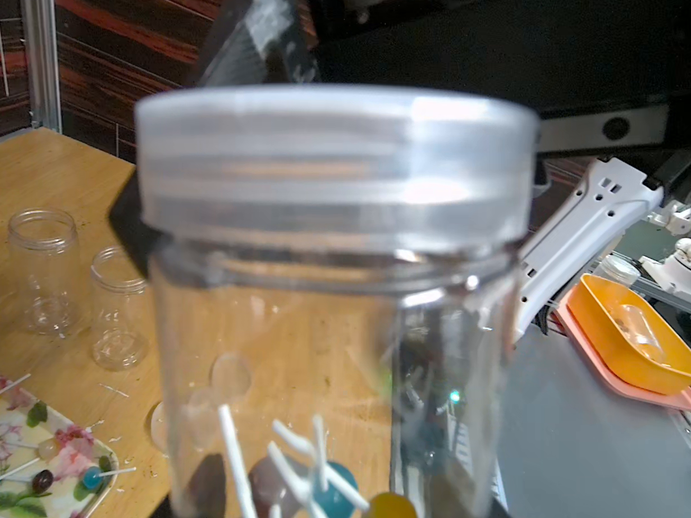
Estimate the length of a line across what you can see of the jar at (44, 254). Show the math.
Real size ≈ 12.9 cm
Opposite edges: (40, 208), (52, 334)
Size in the image = sqrt((52 - 40)^2 + (334 - 208)^2) = 127 px
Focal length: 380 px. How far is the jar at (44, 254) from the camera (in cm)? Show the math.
Depth = focal length * real size / size in the image = 380 * 12.9 / 127 = 38.6 cm
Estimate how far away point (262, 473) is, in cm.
6.4
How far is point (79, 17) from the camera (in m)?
0.62
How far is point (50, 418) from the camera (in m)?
0.34
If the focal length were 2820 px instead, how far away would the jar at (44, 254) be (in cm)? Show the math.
Depth = focal length * real size / size in the image = 2820 * 12.9 / 127 = 286.4 cm
